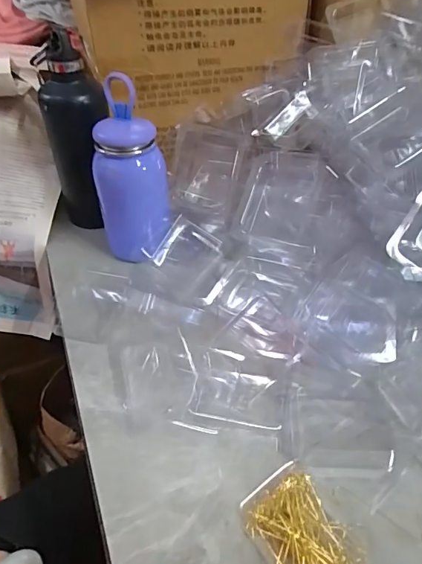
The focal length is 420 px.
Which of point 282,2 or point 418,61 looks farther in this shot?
point 282,2

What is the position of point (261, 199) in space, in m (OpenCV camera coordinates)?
(0.055, -0.087, 0.423)

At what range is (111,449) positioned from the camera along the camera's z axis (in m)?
0.33

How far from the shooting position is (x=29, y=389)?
0.80 meters

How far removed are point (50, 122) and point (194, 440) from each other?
370 millimetres

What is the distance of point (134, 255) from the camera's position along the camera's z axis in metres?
0.46

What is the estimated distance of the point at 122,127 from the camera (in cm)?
40.0

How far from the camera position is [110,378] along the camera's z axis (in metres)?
0.37

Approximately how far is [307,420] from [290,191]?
22.5 cm

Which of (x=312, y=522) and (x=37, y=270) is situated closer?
(x=312, y=522)

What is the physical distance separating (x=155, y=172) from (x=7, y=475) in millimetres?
454

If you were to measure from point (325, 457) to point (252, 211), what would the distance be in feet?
0.78

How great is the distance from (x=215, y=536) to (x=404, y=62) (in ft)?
1.64

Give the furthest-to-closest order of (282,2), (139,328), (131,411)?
(282,2) → (139,328) → (131,411)

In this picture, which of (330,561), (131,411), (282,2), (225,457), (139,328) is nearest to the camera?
(330,561)

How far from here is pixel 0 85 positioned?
0.45 metres

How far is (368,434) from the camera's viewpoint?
1.069 ft

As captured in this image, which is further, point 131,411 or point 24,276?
point 24,276

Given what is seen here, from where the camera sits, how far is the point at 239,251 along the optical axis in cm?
42.6

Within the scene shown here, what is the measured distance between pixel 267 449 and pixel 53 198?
39.3 cm

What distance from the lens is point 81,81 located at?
0.44 meters

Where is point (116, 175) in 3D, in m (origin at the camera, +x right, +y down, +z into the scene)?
(-0.093, -0.110, 0.424)

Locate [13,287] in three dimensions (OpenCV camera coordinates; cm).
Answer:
(-25.2, 0.4, 56.4)
